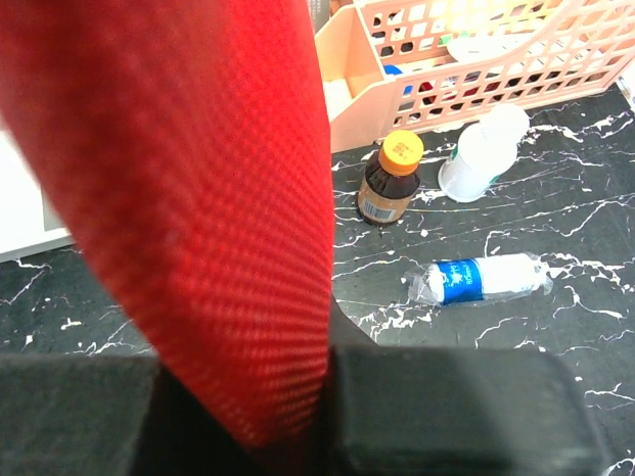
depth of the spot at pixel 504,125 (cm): 28.6
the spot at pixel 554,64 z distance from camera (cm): 35.3
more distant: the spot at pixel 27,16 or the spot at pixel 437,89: spot at pixel 437,89
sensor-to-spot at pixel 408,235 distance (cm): 36.2
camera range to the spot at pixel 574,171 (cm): 38.7
